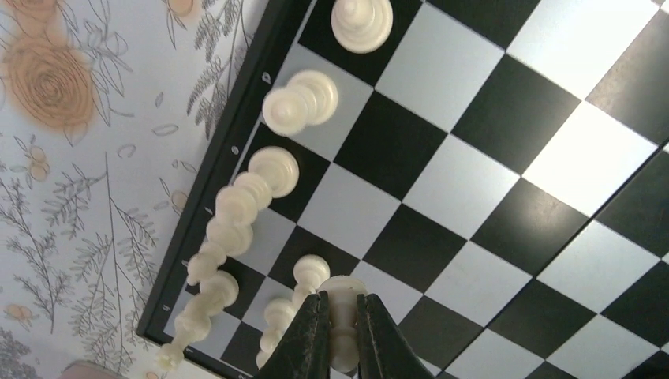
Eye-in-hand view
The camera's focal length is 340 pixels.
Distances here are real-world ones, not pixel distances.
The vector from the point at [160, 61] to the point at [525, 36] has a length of one hundred forty-two millimetres.
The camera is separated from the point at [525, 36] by one hundred ten millimetres.
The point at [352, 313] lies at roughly eighty-six millimetres from the camera.
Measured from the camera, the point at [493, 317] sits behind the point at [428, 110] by twenty-seven millimetres.
